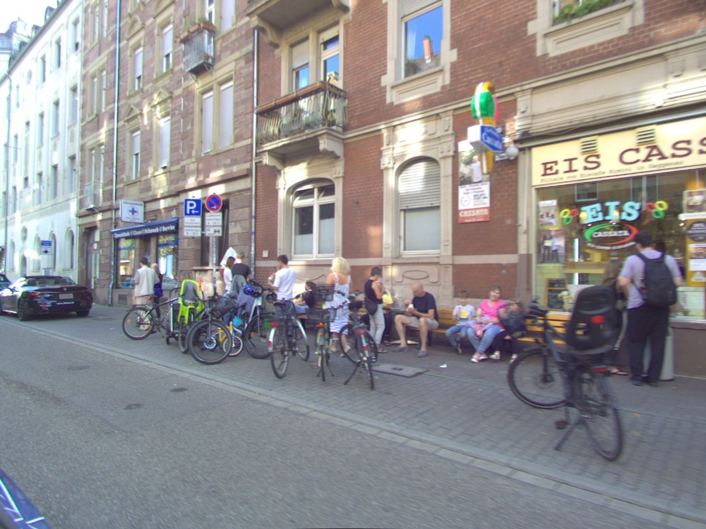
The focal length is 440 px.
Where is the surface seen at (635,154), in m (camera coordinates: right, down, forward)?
(4.09, -1.55, 6.39)

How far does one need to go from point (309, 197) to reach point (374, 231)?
479cm

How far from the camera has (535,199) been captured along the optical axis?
287 inches

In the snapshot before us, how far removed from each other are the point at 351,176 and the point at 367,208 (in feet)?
2.97

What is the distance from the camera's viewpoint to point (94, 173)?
20213 millimetres

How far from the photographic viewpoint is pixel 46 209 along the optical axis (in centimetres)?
2532

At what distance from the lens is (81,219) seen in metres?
21.1

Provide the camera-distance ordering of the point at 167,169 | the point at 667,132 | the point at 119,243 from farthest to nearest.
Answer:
the point at 119,243 > the point at 167,169 > the point at 667,132

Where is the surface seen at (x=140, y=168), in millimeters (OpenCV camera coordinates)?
(-8435, -3696, 17373)

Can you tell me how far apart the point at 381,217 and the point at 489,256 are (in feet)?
8.21

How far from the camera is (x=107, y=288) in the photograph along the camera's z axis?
743 inches

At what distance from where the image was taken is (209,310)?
281 inches

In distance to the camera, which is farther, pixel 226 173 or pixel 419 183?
pixel 226 173

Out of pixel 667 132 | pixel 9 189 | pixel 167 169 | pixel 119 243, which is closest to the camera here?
pixel 667 132

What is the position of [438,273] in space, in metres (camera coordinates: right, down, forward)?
(1.64, 0.17, 8.45)

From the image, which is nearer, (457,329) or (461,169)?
(457,329)

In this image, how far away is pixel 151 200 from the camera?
54.2ft

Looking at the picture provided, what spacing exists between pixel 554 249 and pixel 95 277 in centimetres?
2043

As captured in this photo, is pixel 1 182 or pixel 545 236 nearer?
pixel 545 236

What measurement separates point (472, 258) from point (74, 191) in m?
22.4

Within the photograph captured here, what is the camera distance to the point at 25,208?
2872 centimetres

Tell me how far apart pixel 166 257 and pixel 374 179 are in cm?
1053

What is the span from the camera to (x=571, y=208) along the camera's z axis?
23.1 ft
